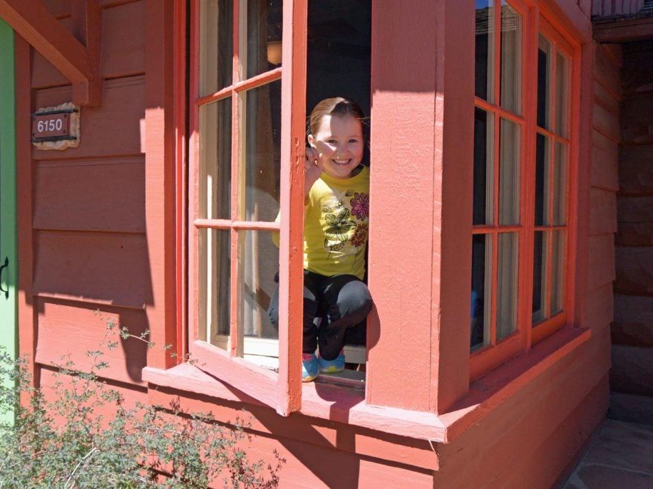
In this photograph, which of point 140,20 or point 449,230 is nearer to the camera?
point 449,230

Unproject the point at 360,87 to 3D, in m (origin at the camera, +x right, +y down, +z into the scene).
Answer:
(0.20, -0.93, 3.96)

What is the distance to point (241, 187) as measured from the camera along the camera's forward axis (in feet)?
7.31

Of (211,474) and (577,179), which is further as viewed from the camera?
(577,179)

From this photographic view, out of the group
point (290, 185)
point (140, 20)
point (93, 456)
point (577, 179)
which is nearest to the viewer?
point (290, 185)

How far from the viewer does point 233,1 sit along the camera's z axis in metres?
2.29

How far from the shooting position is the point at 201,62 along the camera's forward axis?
2501 mm

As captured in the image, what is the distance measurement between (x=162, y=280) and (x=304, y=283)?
1.88 feet

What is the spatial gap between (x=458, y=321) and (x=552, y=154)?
58.9 inches

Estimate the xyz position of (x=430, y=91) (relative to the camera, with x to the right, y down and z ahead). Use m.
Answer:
(0.29, -0.43, 1.89)

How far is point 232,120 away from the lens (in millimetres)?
2242

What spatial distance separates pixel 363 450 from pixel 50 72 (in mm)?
2076

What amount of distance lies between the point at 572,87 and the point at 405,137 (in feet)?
6.33

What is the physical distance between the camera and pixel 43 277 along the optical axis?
9.84 feet

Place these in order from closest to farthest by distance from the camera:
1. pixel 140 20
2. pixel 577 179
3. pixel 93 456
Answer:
1. pixel 93 456
2. pixel 140 20
3. pixel 577 179

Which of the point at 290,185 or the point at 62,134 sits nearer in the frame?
the point at 290,185

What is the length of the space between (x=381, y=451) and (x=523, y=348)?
3.59 feet

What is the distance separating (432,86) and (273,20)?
23.3 inches

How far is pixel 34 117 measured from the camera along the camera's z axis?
2.97 meters

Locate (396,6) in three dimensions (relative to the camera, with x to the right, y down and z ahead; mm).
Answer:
(202, -684, 1928)

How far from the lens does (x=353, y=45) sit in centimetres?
392

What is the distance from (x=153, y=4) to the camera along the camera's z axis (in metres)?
2.56

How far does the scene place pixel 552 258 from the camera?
3354mm
